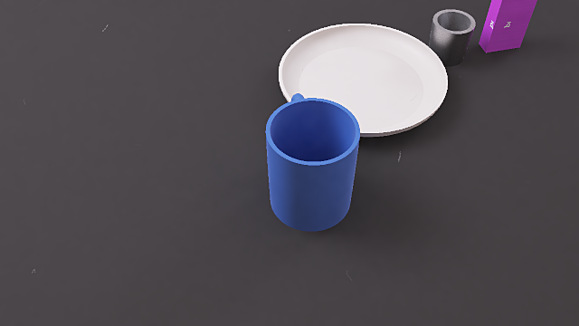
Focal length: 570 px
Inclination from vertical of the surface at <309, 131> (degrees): 1°
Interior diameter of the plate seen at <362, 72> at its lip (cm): 16 cm
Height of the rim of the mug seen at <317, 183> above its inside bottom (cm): 8 cm
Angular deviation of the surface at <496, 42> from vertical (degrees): 0°
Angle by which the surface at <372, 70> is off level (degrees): 0°
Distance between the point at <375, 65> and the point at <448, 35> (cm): 8 cm
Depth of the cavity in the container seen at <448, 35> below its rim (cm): 4 cm
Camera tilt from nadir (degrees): 41°
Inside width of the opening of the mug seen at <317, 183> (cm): 6 cm
